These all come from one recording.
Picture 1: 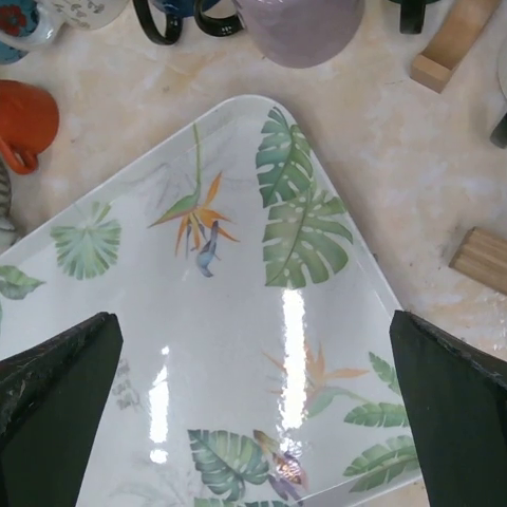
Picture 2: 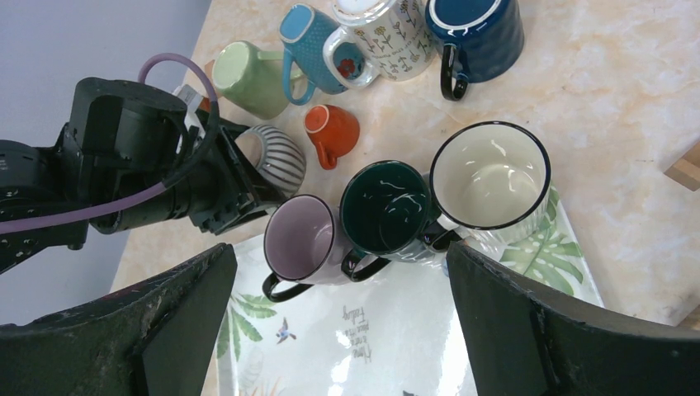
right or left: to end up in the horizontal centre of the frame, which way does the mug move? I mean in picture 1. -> Right
